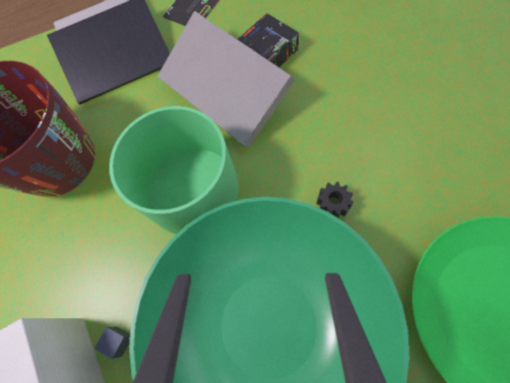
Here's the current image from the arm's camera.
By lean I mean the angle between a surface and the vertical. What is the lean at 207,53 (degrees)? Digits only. 63
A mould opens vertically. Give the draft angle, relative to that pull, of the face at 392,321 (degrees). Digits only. 21
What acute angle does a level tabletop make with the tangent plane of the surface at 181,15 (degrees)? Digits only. 0
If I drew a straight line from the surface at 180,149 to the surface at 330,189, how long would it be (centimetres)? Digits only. 15.9
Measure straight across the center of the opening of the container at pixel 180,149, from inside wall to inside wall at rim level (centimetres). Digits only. 9.1
